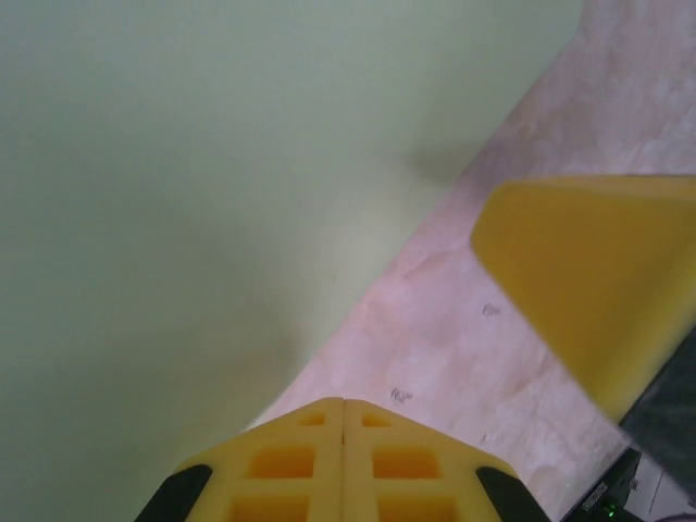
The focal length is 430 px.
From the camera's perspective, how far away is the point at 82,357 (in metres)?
0.080

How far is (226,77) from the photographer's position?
82mm

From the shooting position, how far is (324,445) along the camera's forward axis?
2.75 inches

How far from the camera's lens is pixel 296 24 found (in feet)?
0.289

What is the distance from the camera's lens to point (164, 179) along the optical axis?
0.264ft

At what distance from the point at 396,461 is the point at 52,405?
64mm

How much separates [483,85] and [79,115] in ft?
0.363

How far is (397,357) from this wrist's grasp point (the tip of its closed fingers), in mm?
51

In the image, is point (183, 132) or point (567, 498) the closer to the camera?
point (183, 132)

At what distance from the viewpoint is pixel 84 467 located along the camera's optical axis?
3.39 inches

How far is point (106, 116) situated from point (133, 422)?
0.061m

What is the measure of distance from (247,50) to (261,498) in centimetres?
7.8

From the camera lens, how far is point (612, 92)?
0.189 metres

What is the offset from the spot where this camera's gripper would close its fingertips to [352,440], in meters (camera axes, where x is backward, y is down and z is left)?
(0.022, -0.005, -0.001)

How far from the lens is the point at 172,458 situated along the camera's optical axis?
0.098m

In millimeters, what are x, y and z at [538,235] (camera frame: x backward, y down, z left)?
(-68, -5, -32)

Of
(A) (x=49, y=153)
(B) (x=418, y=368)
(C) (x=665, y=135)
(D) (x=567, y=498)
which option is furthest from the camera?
(D) (x=567, y=498)

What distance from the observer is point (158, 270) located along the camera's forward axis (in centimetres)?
8.4

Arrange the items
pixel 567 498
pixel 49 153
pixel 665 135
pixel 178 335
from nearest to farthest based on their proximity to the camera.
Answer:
pixel 49 153 < pixel 178 335 < pixel 665 135 < pixel 567 498

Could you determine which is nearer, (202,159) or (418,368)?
(202,159)

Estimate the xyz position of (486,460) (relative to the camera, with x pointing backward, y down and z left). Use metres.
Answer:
(-0.066, 0.030, -0.023)

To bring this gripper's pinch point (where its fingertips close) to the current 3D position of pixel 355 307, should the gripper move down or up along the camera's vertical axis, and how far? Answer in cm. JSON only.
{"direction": "up", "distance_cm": 2.2}

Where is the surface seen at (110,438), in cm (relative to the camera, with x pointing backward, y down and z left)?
(-8.8, 3.6, 4.8)

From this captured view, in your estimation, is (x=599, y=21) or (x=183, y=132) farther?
(x=599, y=21)

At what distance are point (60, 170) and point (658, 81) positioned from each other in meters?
0.269

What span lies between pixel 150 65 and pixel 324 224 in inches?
2.00

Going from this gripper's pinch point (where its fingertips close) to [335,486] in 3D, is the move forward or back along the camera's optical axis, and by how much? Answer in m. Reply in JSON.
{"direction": "back", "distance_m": 0.035}
